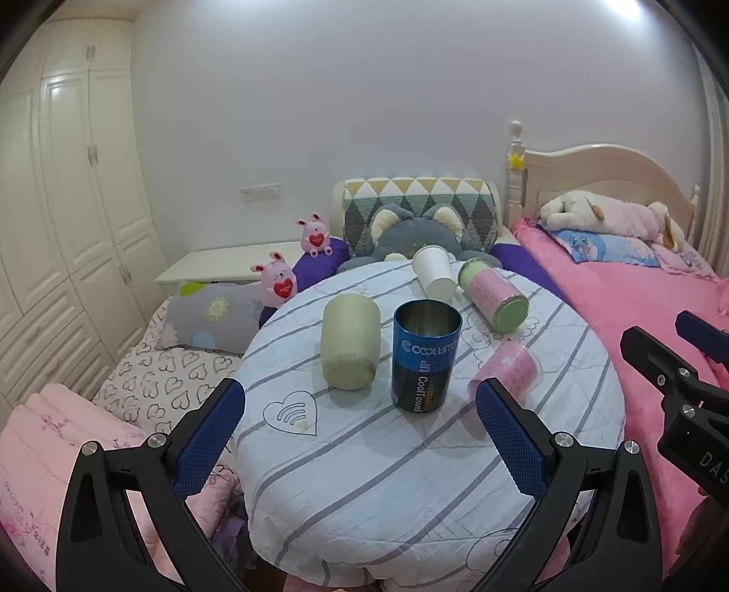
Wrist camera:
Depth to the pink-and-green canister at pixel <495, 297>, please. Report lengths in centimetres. 36.4 cm
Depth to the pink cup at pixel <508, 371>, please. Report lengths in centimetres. 24.8 cm
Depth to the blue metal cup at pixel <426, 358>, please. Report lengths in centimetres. 23.9 cm
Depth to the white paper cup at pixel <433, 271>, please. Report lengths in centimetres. 45.1 cm
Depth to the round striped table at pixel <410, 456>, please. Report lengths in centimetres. 23.8 cm
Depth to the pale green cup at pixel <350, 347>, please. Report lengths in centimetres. 30.1 cm
